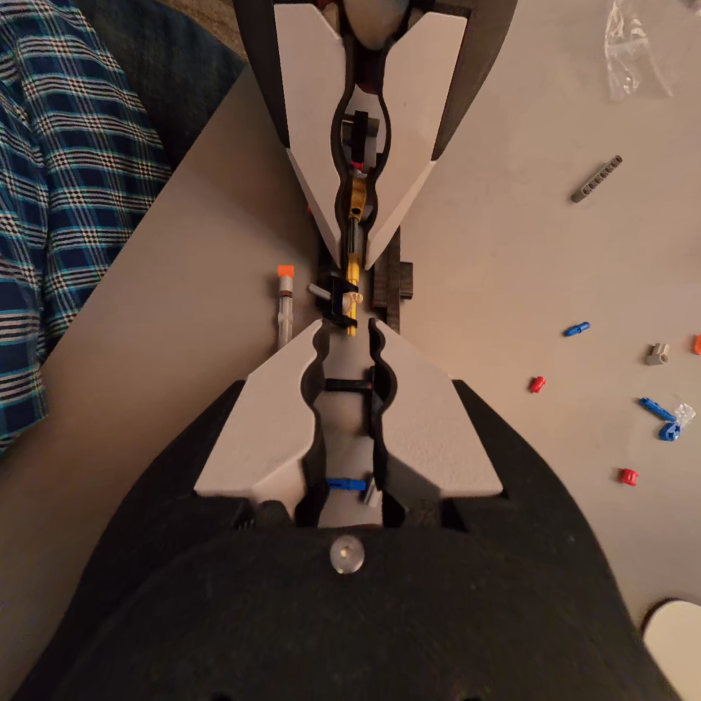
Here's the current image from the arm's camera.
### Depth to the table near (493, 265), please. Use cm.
The depth is 19.9 cm.

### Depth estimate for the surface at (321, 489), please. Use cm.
Estimated at 15.3 cm.

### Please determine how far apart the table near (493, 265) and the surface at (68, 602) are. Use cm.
The distance is about 28.3 cm.

